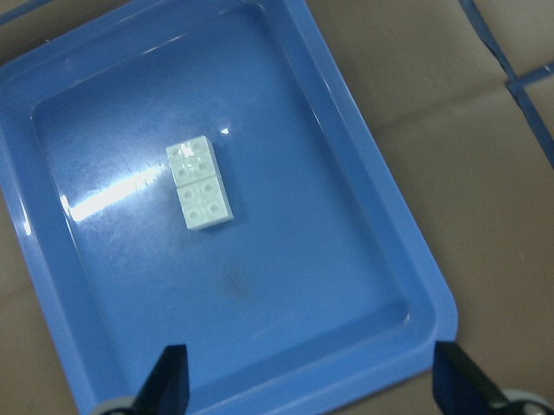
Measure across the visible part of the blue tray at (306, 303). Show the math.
Actual size ≈ 26.3 cm
Opposite edges: (36, 286), (376, 146)
Size in the image = √((376 - 36)² + (286 - 146)²) = 368 px
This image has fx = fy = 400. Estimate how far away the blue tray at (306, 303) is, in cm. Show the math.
Distance from the camera = focal length · actual size / size in the image = 400 · 26.3 / 368 = 28.6 cm
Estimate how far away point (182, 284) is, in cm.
31.1
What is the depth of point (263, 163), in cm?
31.6
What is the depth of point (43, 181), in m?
0.325
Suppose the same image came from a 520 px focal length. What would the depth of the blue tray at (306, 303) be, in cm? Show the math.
Distance from the camera = focal length · actual size / size in the image = 520 · 26.3 / 368 = 37.2 cm
